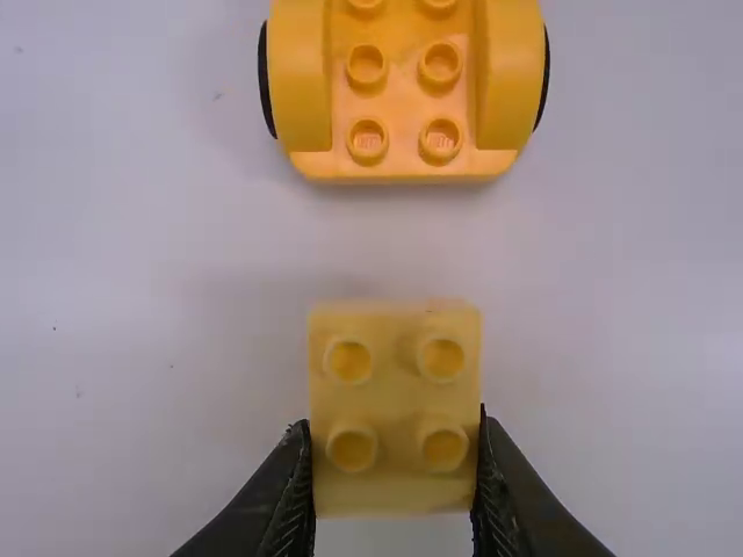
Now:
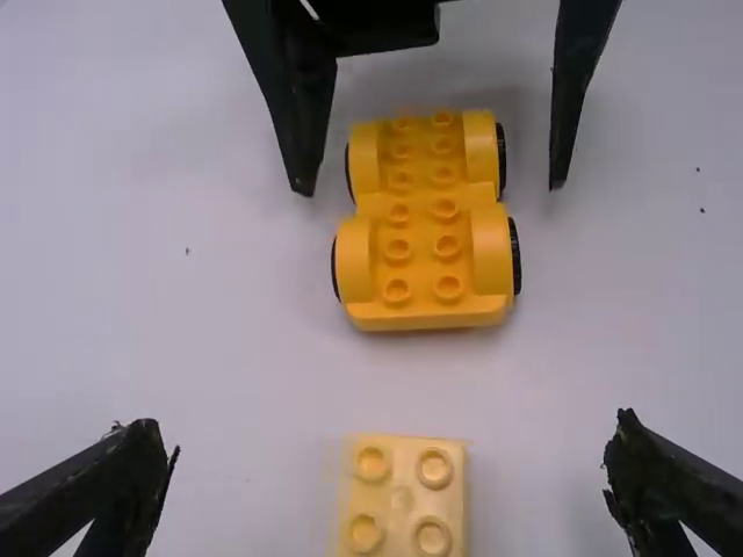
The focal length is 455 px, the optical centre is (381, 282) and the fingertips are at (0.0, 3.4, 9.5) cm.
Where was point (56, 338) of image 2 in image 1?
out of view
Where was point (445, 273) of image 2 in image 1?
[437, 111]
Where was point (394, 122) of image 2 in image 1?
out of view
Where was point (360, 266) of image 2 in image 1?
[311, 94]
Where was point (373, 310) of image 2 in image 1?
[330, 164]
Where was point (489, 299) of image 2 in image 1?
[494, 156]
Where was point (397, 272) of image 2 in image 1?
[366, 103]
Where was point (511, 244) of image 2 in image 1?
[543, 76]
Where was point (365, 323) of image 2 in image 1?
[317, 179]
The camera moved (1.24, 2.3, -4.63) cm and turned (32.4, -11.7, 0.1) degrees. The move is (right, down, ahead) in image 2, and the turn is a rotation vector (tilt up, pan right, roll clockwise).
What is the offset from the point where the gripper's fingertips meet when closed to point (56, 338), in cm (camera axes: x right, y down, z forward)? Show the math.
In image 1: out of view, so can't triangulate
Estimated depth ≈ 19.0 cm
Right of the camera ≈ -13.8 cm
Down from the camera ≈ 2.3 cm
From the fingertips = (right, down, depth) − fingertips = (-13.8, 2.3, 19.0) − (0.0, 3.4, 9.5) = (-13.8, -1.1, 9.5) cm
Between the fingers? no
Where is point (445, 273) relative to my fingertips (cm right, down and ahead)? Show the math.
In image 1: (437, 111)
Lens distortion: small
Corrected for the turn = (437, 111) rotated by (-32.4, 11.7, -0.1) degrees = (533, 376)
Shift in y = 376 − 273 = 103 px
Pixels from centre = 376 − 282 = 94 px
Depth = (focal length × move down − pixels from centre × move ahead) ÷ shift = (455 × 2.3 − 94 × (-4.63)) ÷ 103 = (1046.5 − (-435.22)) ÷ 103 = 1481.72 ÷ 103 = 14.4 cm
Right of the camera = (x − centre x) × depth ÷ focal length = (445 − 381) × 14.4 ÷ 455 = 2.0 cm
Down from the camera = (y − centre y) × depth ÷ focal length = (273 − 282) × 14.4 ÷ 455 = -0.3 cm
From the fingertips = (right, down, depth) − fingertips = (2.0, -0.3, 14.4) − (0.0, 3.4, 9.5) = (2.0, -3.7, 4.9) cm
Between the fingers? no
